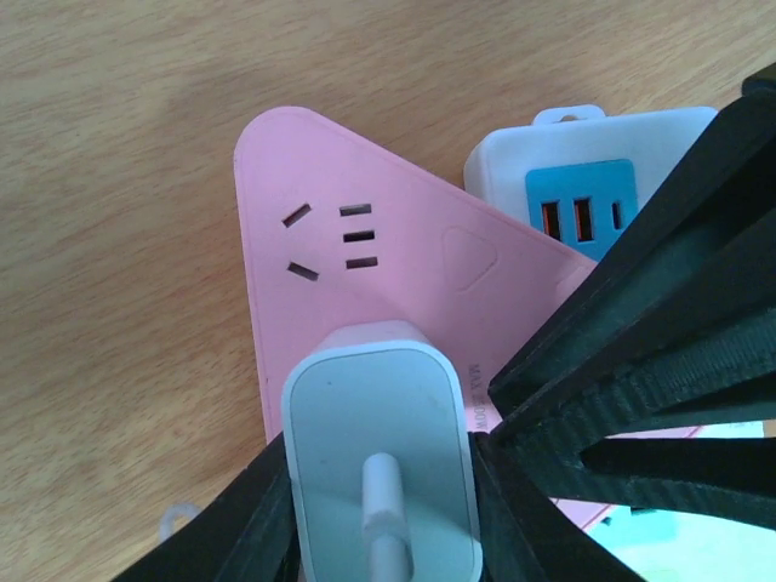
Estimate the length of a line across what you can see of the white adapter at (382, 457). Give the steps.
Physical size ≈ 2.8 cm
Edge pixels: (289, 470), (468, 446)
Size in the image = √((468 - 289)² + (470 - 446)²) = 181 px
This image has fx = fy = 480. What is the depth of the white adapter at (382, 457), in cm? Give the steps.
Distance = focal length × physical size / size in the image = 480 × 2.8 / 181 = 7.4 cm
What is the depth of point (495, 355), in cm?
11.1
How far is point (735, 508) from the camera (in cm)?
7.9
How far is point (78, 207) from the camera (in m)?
0.134
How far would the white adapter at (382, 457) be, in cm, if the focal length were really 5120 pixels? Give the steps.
Distance = focal length × physical size / size in the image = 5120 × 2.8 / 181 = 79.2 cm
